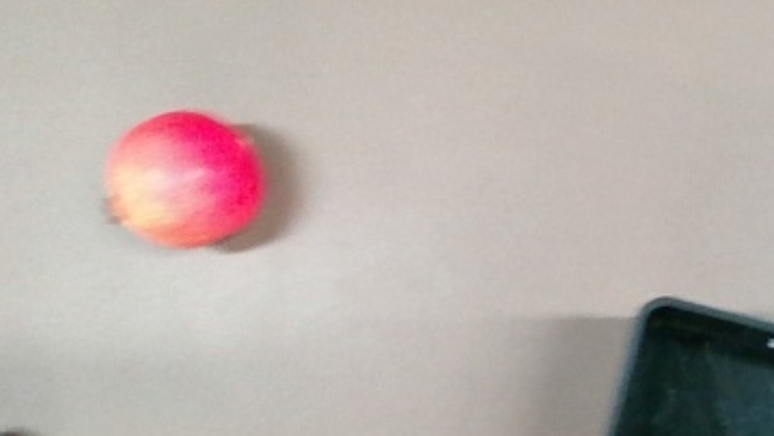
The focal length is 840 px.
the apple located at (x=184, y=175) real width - 80 millimeters.
